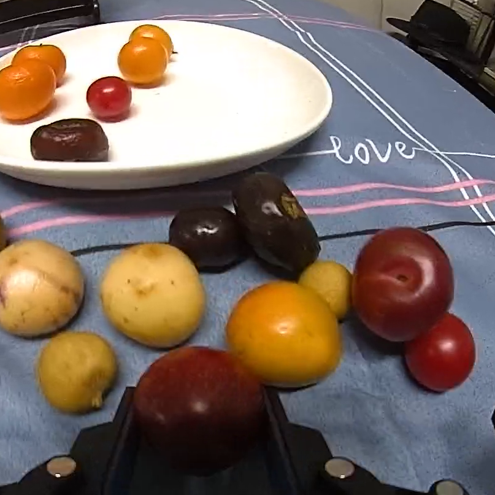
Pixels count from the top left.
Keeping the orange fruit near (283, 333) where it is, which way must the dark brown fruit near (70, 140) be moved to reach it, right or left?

Right.

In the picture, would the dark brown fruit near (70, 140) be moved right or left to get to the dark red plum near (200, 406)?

Right.

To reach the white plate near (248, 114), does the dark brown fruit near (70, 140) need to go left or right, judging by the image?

Right.

